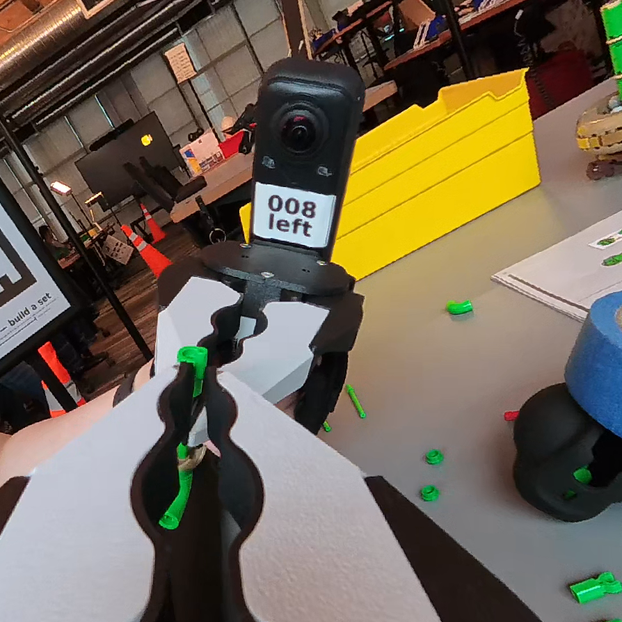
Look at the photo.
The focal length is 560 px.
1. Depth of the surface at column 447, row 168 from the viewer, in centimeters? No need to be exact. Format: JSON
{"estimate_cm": 59}
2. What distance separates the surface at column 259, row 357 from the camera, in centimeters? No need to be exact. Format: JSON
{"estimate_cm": 20}
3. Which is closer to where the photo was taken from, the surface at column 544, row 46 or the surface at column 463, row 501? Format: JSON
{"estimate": "surface at column 463, row 501"}
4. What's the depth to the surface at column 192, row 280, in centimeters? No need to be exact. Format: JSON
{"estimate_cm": 25}
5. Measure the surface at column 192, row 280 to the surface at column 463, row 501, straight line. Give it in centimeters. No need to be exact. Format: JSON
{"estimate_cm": 16}
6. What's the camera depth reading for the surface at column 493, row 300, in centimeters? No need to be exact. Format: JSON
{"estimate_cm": 43}
